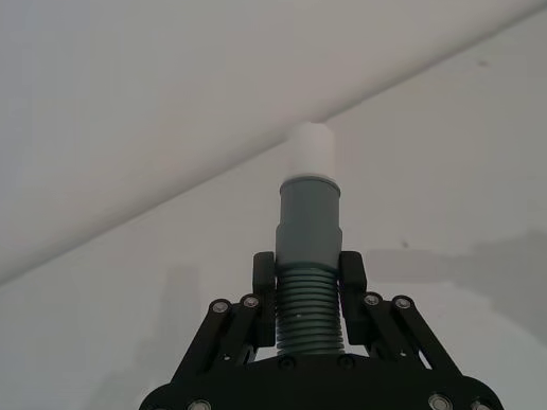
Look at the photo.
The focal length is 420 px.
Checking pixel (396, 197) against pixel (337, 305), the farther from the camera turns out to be pixel (396, 197).
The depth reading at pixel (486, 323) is 0.276 m.
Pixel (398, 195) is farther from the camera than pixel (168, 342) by 0.063 m.
